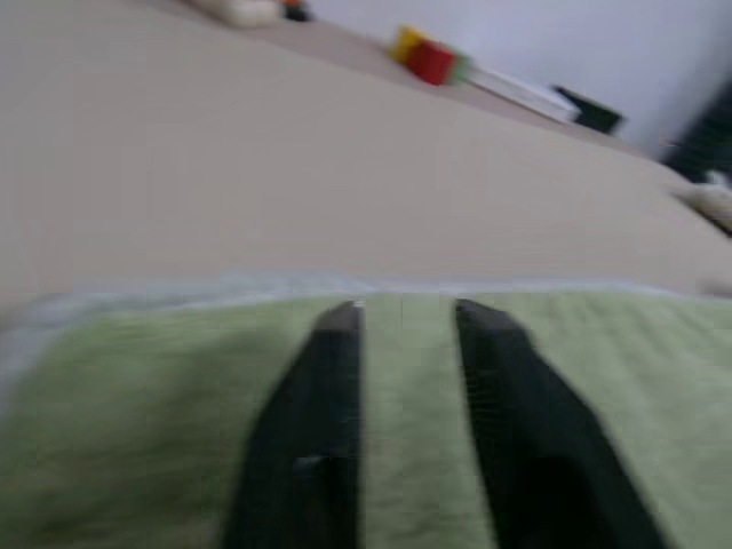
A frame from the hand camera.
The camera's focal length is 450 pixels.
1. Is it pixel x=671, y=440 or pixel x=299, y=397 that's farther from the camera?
pixel x=671, y=440
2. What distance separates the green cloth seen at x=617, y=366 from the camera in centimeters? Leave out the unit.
18.6
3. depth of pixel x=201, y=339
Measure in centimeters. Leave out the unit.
11.0
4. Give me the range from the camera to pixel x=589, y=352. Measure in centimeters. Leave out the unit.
18.5
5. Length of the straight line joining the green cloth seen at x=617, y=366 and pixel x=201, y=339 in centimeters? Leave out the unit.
16.5
